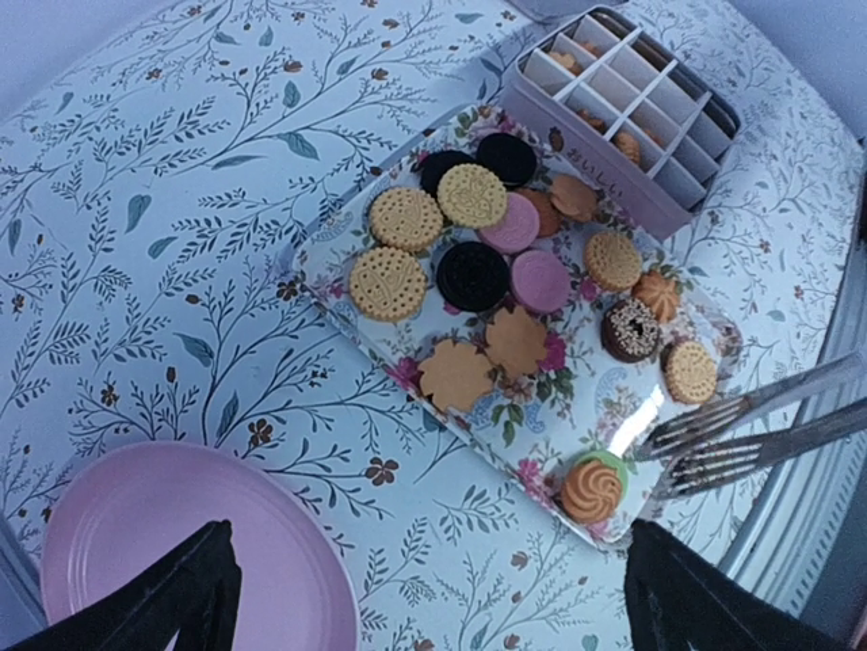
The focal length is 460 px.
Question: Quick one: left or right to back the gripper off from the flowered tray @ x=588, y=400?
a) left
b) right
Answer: a) left

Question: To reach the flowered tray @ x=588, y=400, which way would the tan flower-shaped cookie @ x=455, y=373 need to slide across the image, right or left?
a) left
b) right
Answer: b) right

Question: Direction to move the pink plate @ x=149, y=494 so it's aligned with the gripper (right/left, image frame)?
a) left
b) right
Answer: b) right

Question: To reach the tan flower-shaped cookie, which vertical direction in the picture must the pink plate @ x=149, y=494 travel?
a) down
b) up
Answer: b) up

